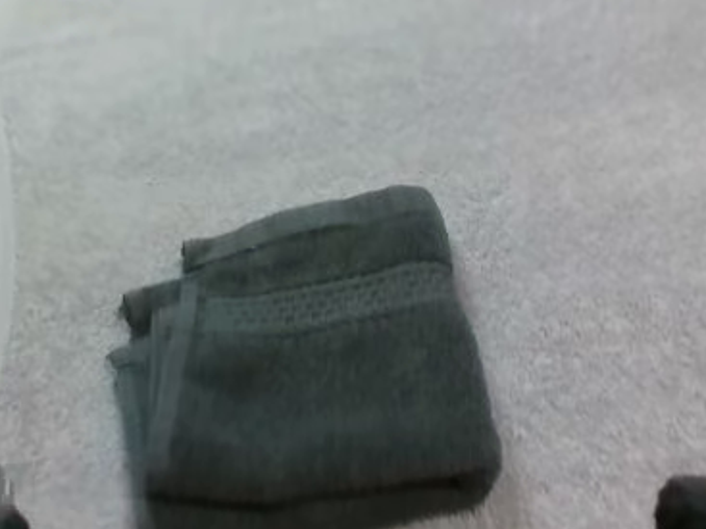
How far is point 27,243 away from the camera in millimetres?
585

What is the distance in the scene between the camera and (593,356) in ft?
1.62

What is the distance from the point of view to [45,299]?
1.832 feet

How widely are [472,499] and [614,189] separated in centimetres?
17.6

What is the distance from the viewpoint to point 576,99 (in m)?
0.60

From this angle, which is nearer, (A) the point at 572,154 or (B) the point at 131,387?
(B) the point at 131,387

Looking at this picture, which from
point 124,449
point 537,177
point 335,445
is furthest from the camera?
point 537,177

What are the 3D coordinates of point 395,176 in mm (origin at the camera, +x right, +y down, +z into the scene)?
(21, -44, 579)

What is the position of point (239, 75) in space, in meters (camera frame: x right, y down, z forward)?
(-0.063, -0.104, 0.646)

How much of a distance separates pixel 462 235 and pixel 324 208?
0.216 feet

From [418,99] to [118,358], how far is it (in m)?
0.21

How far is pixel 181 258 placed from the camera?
0.56m

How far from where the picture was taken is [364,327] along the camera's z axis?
1.620ft

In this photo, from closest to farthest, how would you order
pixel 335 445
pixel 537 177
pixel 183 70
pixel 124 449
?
1. pixel 335 445
2. pixel 124 449
3. pixel 537 177
4. pixel 183 70

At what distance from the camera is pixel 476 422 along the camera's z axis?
0.45 m

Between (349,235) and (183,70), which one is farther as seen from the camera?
(183,70)

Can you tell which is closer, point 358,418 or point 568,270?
point 358,418

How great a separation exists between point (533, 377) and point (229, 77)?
10.18 inches

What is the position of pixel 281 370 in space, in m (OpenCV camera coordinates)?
(-0.030, 0.044, 0.489)

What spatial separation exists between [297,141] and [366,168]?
44mm

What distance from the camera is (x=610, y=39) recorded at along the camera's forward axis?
0.62m

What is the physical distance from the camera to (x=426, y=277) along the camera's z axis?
1.649 ft

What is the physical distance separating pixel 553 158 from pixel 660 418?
0.499 ft
